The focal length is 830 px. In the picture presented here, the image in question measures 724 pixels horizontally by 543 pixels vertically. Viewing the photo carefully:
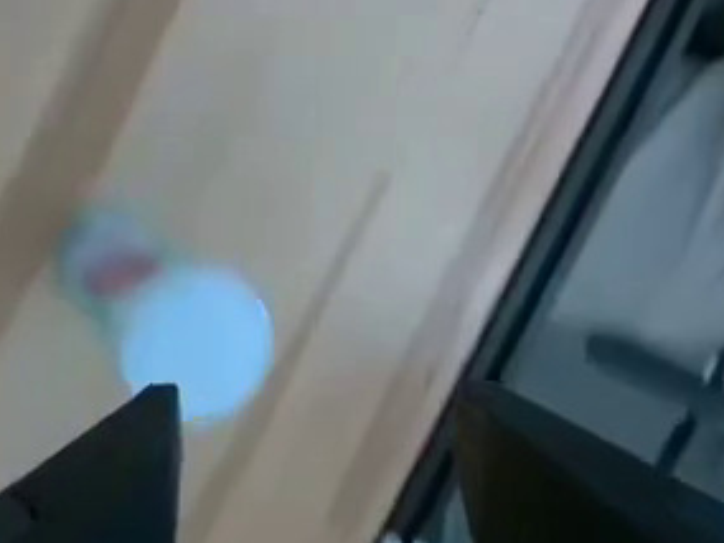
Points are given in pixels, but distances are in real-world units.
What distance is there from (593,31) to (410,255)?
3.29 inches

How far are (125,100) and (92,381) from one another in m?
0.067

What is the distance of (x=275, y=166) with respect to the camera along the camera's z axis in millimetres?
202

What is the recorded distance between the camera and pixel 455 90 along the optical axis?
0.740 ft

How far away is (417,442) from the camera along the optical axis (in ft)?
0.834

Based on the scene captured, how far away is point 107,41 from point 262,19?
38 millimetres

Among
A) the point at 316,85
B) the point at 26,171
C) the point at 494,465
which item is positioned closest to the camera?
the point at 494,465

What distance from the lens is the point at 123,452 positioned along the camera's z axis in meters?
0.080

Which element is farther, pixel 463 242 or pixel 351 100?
pixel 463 242

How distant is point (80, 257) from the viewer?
17.2cm

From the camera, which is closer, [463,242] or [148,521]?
[148,521]

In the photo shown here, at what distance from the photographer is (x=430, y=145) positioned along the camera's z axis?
0.741ft

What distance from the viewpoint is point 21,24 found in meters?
0.161

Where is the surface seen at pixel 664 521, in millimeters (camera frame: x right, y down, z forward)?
(24, 20, 71)

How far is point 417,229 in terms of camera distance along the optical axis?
0.231 m

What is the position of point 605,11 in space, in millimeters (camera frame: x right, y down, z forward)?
(68, -74, 246)

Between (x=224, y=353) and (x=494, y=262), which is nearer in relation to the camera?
(x=224, y=353)

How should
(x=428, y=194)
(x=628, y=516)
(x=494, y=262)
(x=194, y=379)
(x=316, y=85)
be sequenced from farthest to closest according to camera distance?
(x=494, y=262), (x=428, y=194), (x=316, y=85), (x=194, y=379), (x=628, y=516)

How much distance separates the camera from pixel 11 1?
0.521ft

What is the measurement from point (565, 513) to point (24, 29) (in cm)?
14.1

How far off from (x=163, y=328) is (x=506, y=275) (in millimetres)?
144

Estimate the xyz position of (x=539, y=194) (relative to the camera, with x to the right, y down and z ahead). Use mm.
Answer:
(51, -23, 252)
